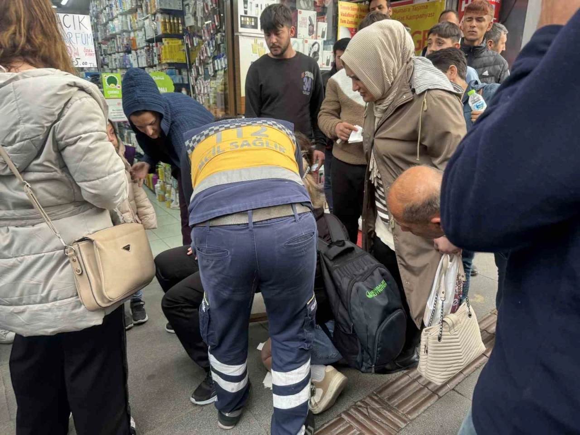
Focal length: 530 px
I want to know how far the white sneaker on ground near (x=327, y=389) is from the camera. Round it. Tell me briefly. Looks like 1.6 metres.
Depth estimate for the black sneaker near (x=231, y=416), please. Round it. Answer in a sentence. The depth is 1.6 metres.
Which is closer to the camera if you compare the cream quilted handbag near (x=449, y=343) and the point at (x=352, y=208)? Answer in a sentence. The cream quilted handbag near (x=449, y=343) is the nearer one.
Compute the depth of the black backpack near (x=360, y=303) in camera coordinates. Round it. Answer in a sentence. It's 1.5 metres away.
